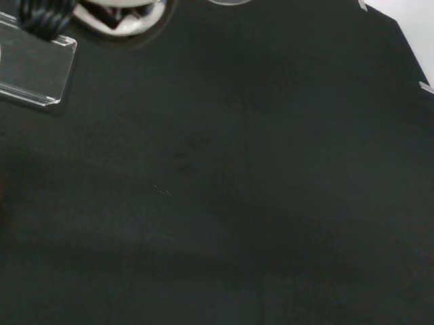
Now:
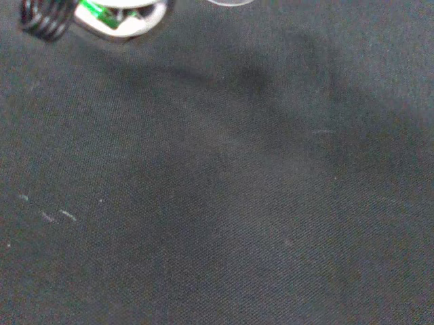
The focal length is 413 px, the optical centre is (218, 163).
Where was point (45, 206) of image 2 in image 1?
[162, 185]
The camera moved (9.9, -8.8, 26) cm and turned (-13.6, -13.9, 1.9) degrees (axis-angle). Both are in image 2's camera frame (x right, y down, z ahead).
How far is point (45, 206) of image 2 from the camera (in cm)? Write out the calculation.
Match in image 1: (162, 185)
Lens distortion: small
With the camera's turn undone = (162, 185) rotated by (13.6, 13.9, -1.9) degrees = (262, 86)
Parallax in x = 262 - 45 = 217 px
Pixels from centre = 262 - 218 = 44 px
Depth = (focal length · move right - pixels from centre · move ahead) / parallax = (413 · 9.9 - 44 · 26) / 217 = (4088.7 - 1144) / 217 = 2944.7 / 217 = 13.6 cm
